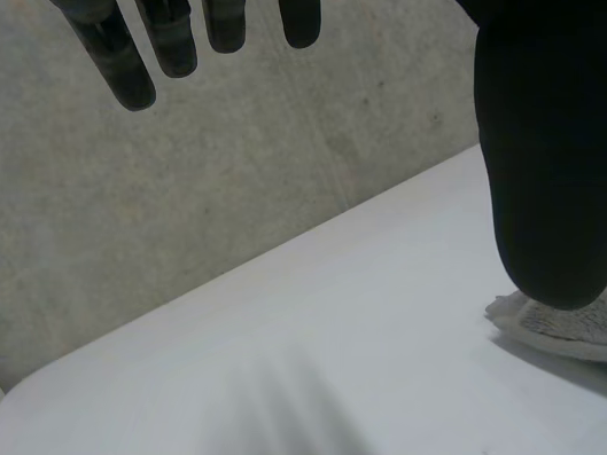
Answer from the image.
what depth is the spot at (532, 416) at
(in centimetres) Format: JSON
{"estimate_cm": 31.6}
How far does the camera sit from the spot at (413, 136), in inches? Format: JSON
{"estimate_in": 30.3}
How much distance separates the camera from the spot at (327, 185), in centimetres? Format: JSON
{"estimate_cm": 73.7}
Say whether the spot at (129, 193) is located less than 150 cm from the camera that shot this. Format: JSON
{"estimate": true}
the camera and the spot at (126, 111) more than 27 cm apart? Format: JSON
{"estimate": true}
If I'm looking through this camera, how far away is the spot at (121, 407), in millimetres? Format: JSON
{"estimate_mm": 512}
